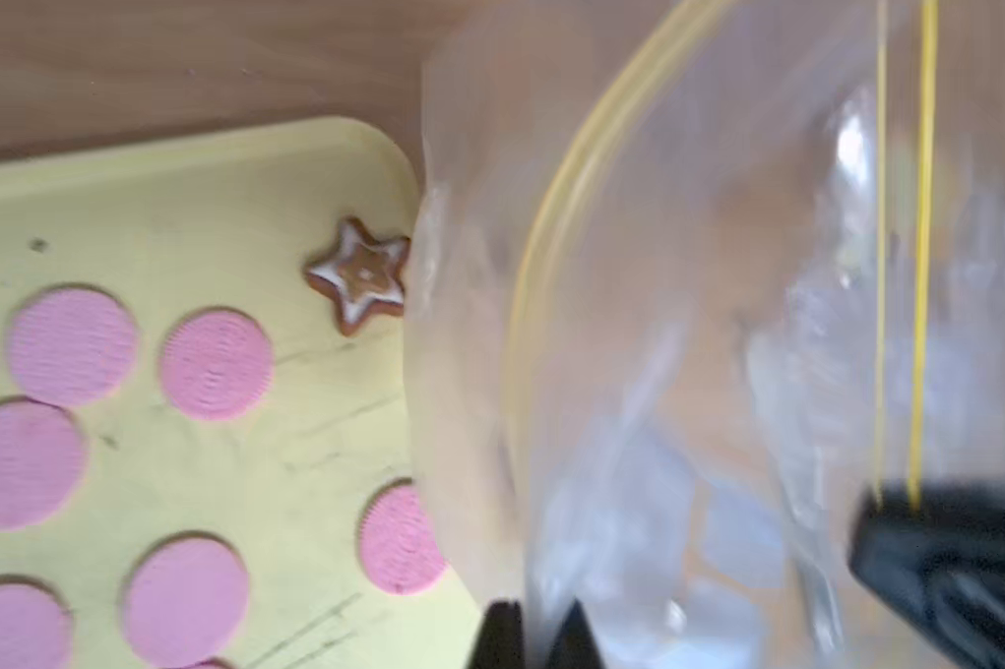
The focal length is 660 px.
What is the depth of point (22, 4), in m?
0.286
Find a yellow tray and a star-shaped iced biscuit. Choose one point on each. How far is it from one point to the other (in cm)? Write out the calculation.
Yellow tray: at (179, 222), depth ≈ 28.9 cm
Star-shaped iced biscuit: at (356, 276), depth ≈ 30.4 cm
Difference in the image plane ≈ 7.7 cm
Depth difference = 30.4 − 28.9 = 1.5 cm
Total distance = √(difference in the image plane² + depth difference²) = √(7.7² + 1.5²) = 7.8 cm
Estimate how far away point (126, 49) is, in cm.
29.8
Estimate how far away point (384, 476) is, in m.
0.298
